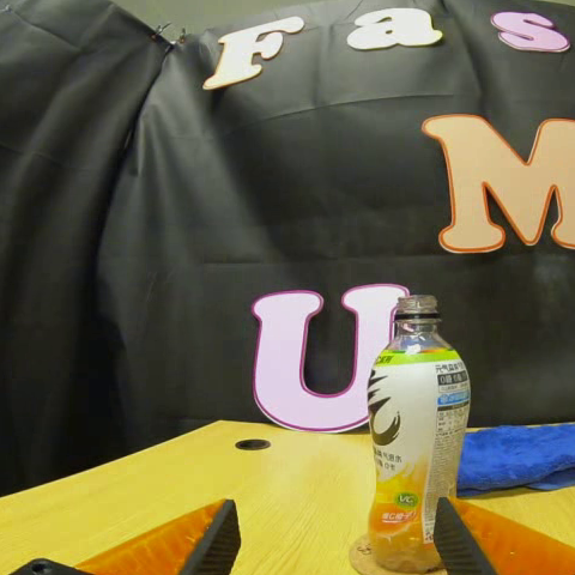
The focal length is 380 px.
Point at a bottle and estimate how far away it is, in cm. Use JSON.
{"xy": [419, 382], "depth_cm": 20.8}
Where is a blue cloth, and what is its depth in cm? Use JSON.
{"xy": [563, 454], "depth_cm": 36.0}
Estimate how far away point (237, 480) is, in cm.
43.1
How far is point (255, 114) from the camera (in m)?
0.78
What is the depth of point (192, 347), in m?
0.79
